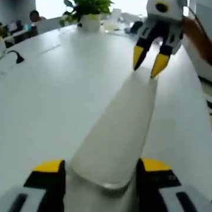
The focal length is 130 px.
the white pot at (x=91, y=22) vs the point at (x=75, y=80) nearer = the point at (x=75, y=80)
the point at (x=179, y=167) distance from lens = 4.7 inches
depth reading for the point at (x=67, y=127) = 6.5 inches
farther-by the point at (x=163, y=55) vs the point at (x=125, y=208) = 3.9 inches
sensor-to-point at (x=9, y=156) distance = 4.8 inches
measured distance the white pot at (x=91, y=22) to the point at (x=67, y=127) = 32.5 inches
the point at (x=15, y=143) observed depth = 5.4 inches
